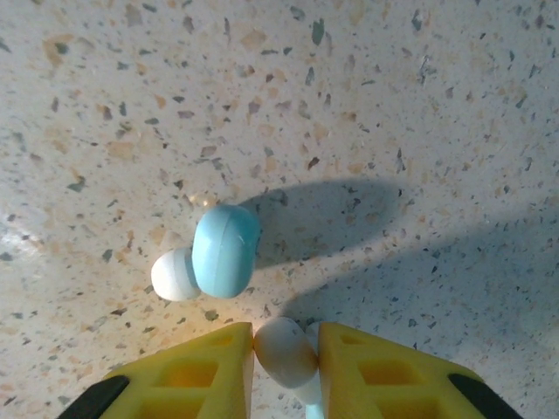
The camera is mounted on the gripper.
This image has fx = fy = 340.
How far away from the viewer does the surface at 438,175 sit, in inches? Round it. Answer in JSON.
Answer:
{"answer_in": 4}
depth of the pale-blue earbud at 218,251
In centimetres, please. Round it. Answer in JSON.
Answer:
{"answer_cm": 7}
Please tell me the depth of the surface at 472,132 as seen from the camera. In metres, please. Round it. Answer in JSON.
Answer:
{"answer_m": 0.10}
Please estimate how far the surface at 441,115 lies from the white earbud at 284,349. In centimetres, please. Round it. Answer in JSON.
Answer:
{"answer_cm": 8}
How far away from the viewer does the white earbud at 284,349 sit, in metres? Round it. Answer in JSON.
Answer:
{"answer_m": 0.09}
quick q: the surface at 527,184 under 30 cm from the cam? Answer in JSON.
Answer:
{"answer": true}
